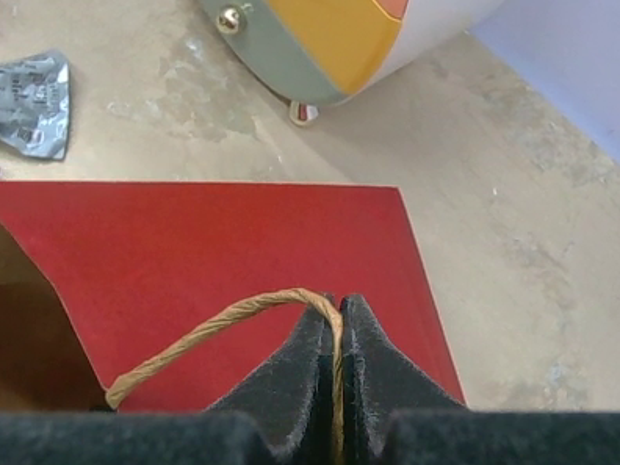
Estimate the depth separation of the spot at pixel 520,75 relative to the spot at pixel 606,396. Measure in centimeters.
11.6 centimetres
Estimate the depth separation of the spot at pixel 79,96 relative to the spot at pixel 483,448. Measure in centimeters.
44.6 centimetres
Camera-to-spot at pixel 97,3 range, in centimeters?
51.3 centimetres
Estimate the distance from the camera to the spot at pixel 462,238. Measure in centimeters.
53.9 centimetres
